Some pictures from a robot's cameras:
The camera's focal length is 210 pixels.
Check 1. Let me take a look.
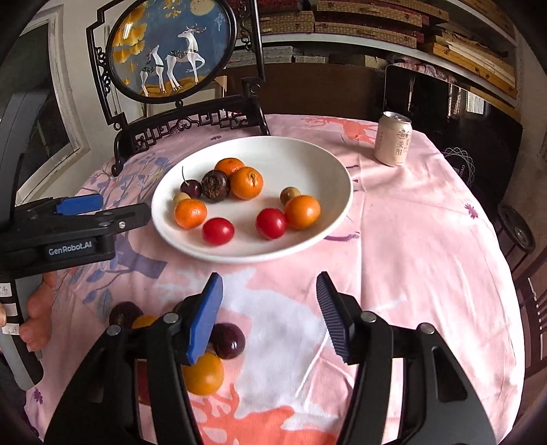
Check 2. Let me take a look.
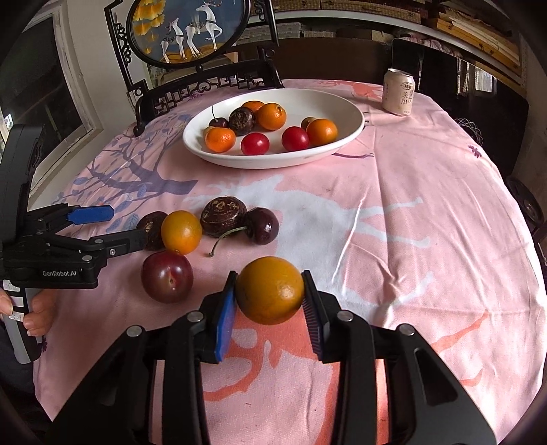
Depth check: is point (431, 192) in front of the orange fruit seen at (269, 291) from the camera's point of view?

no

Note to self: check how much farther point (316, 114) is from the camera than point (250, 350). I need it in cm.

19.2 cm

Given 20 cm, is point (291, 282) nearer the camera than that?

yes

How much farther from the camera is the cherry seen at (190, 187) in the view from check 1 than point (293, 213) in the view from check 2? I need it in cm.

7.2 cm

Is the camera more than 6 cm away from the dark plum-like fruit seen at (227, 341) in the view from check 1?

yes

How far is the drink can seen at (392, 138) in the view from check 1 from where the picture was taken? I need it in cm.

29.2 cm

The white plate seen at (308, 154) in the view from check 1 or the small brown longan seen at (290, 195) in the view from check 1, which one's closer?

the small brown longan

